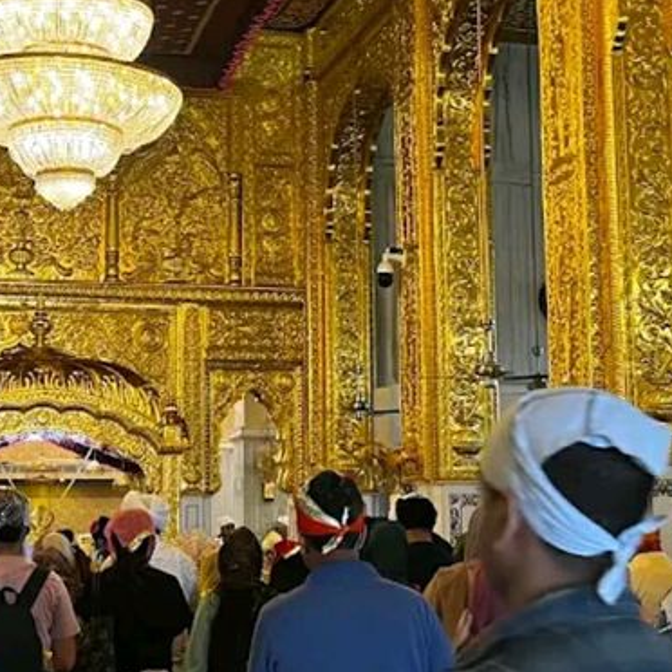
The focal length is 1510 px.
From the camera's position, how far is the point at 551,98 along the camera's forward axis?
8.11 metres

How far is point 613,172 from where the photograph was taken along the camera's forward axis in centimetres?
761

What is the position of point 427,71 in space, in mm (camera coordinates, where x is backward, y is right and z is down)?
(-10421, 632, -1832)

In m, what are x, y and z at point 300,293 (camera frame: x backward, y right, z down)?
(-13.40, -0.31, -0.38)

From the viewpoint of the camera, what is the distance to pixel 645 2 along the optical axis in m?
7.71

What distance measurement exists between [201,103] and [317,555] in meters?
10.4

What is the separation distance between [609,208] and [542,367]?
701 centimetres

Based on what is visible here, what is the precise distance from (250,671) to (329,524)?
1.20ft

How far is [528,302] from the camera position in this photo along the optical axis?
48.7 ft

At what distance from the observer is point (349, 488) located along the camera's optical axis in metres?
3.42

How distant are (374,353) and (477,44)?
5.43 metres

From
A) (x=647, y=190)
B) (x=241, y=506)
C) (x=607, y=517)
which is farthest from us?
(x=241, y=506)

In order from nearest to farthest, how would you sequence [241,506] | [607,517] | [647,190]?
[607,517] → [647,190] → [241,506]

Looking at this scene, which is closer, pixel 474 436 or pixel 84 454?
pixel 474 436

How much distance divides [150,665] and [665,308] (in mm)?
3348

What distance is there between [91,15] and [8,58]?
537mm

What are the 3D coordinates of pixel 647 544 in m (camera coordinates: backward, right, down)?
(-5.94, 1.22, 0.82)

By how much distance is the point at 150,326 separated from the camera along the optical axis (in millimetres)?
13143

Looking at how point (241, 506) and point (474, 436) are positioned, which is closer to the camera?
point (474, 436)

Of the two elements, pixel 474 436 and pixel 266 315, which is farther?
pixel 266 315

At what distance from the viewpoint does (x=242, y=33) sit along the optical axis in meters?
10.9

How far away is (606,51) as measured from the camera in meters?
7.69

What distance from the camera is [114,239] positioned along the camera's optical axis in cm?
1311
